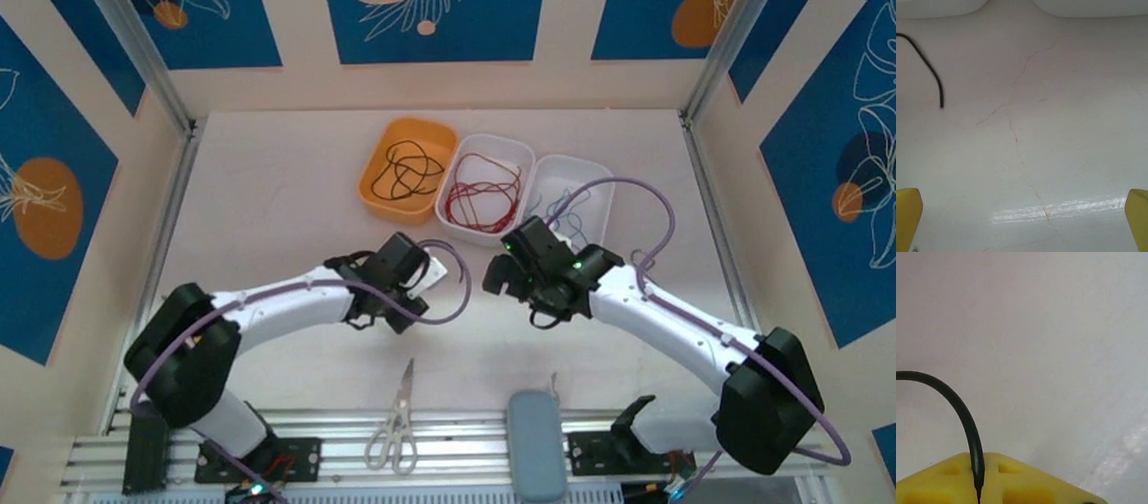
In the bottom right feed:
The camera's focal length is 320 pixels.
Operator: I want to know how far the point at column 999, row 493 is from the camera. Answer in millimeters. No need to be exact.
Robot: 71 mm
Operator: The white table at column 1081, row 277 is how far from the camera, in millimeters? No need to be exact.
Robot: 130 mm
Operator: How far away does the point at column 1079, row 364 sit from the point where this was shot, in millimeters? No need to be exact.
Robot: 134 mm
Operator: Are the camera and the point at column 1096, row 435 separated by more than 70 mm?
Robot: yep
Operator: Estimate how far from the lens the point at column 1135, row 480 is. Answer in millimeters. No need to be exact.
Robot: 141 mm
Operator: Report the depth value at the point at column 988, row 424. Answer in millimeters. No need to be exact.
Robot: 136 mm
